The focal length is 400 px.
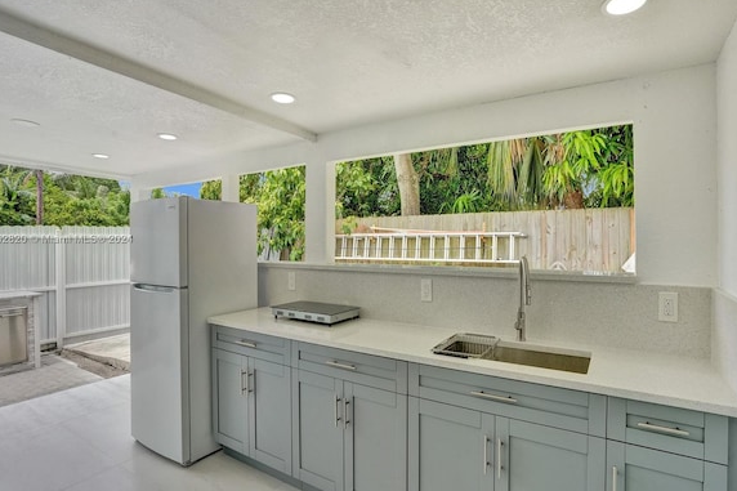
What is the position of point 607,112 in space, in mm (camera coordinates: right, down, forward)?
(1240, -689, 2006)

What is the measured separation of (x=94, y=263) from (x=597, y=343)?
6.20m

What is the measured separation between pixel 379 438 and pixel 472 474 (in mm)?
466

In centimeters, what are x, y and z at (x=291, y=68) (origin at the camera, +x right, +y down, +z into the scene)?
(-38, -88, 197)

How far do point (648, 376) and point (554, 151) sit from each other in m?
3.05

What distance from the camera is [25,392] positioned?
3764 mm

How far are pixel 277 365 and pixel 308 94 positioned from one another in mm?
1590

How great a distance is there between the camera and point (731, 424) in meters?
1.27

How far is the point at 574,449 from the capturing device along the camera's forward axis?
1491 millimetres

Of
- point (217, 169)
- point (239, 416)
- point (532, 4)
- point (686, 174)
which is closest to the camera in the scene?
point (532, 4)

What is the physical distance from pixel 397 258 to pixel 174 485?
2.30 m

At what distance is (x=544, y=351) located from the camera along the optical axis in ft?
6.71

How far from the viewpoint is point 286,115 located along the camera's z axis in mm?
2690

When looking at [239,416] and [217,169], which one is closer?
[239,416]

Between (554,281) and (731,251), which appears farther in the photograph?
(554,281)

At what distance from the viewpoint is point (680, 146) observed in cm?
182

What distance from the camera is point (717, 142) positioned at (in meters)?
1.73

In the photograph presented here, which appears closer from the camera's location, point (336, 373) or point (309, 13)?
point (309, 13)

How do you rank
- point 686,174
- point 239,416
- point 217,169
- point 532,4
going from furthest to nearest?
point 217,169
point 239,416
point 686,174
point 532,4

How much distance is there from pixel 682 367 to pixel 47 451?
12.2 ft

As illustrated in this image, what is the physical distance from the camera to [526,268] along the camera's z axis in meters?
2.03

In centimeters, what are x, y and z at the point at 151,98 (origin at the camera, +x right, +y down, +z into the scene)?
(-124, -84, 230)

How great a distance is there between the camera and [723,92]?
162 centimetres
